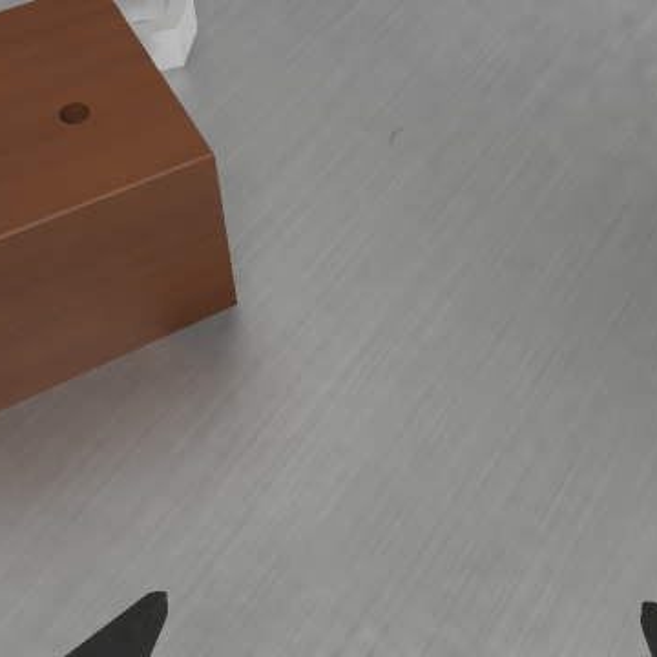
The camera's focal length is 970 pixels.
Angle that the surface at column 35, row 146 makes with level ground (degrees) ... 0
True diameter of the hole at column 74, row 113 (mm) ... 6
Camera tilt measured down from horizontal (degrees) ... 59
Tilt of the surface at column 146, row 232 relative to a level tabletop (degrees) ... 90
